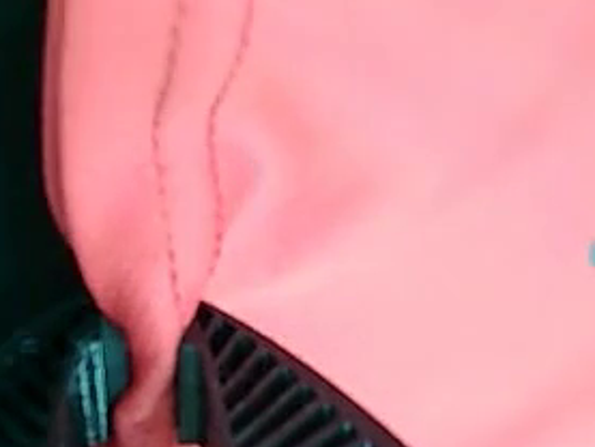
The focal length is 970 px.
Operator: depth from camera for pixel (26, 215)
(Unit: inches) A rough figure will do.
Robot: Pixel (26, 215) sits about 5 inches away.
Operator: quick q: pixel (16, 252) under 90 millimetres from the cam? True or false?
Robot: false
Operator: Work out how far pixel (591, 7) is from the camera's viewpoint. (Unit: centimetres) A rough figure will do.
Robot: Its depth is about 14 centimetres.
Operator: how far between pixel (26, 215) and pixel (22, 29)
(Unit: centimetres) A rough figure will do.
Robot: 3 centimetres
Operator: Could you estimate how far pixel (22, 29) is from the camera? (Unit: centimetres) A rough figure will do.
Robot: Its depth is about 12 centimetres.
